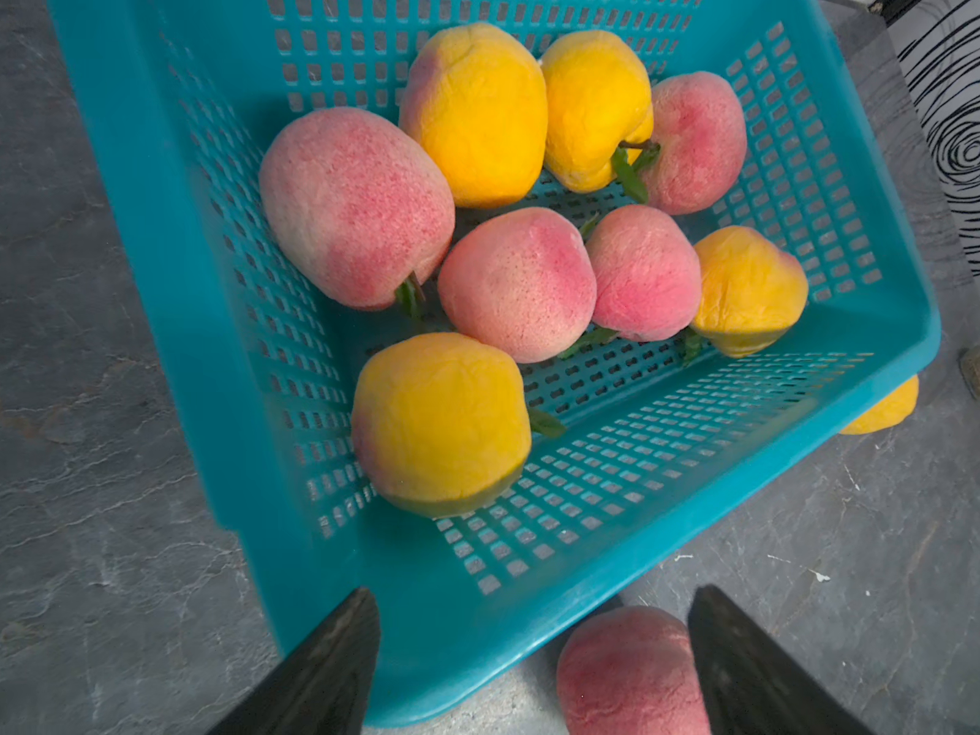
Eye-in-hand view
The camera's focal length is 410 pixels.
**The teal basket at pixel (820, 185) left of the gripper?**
No

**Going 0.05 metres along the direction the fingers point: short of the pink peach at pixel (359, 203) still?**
Yes

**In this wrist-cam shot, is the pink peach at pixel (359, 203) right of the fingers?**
No

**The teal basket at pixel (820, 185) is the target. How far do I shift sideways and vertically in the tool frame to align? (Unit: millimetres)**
186 millimetres to the right, then 68 millimetres up

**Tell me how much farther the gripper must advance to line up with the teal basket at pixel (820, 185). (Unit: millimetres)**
226 millimetres

